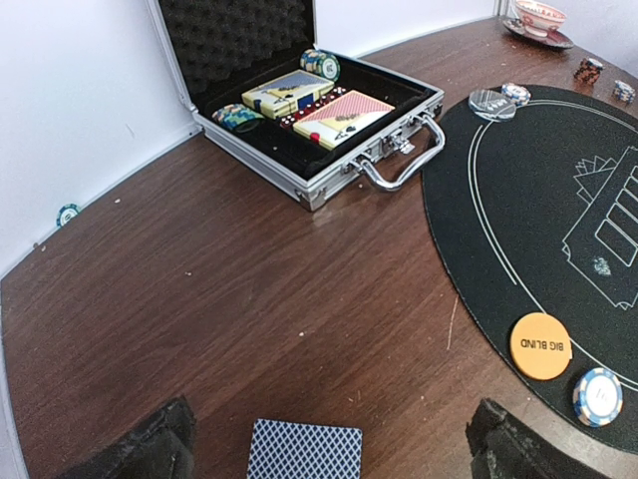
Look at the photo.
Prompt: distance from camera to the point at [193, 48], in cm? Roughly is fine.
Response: approximately 30 cm

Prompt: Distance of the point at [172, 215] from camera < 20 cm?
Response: no

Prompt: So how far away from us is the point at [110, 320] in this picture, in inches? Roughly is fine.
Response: approximately 9 in

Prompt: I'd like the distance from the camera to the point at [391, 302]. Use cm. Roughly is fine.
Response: approximately 23 cm

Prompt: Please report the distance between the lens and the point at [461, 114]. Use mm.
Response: approximately 350 mm

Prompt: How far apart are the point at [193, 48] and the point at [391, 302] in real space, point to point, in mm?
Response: approximately 330 mm

